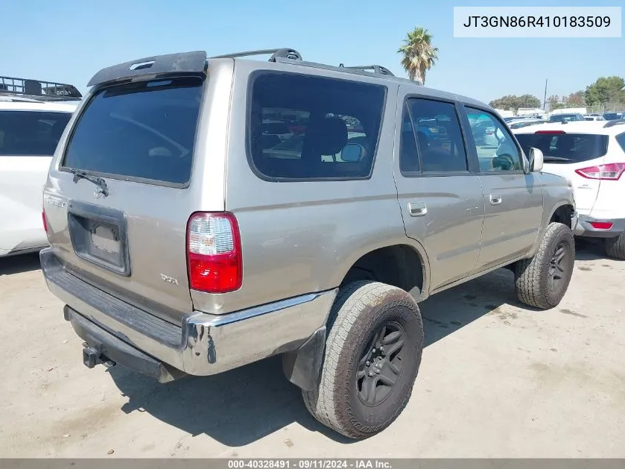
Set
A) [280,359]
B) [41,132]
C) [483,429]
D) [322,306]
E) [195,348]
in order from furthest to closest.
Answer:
[41,132] > [280,359] > [483,429] > [322,306] > [195,348]

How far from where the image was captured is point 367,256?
2.81 m

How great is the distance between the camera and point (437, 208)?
9.86 ft

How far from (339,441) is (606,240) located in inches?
210

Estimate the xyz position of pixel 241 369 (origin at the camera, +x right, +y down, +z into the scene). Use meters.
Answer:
(-0.50, 0.96, 3.47)

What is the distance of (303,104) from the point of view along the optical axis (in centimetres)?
244

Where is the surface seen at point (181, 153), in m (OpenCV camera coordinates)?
(-0.59, -0.36, 2.19)

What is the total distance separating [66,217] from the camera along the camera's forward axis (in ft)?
8.81

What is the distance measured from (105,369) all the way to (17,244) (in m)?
2.59

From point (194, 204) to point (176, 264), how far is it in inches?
10.8

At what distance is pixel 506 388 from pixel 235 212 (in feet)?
7.65

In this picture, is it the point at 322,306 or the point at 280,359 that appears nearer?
the point at 322,306

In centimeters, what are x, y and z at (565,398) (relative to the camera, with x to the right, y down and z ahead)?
(164, 106, 316)

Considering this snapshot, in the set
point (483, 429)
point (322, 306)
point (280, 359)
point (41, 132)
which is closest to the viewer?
point (322, 306)

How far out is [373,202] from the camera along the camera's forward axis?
258cm

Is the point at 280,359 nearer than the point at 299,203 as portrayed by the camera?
No

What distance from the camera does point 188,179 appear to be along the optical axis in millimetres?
2091

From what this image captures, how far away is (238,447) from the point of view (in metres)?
2.66

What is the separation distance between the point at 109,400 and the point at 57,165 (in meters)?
1.48

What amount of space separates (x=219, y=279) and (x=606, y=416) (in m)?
2.56

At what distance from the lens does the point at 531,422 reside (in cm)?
291

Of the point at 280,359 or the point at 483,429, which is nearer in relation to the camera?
the point at 483,429

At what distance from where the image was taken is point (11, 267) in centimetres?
572
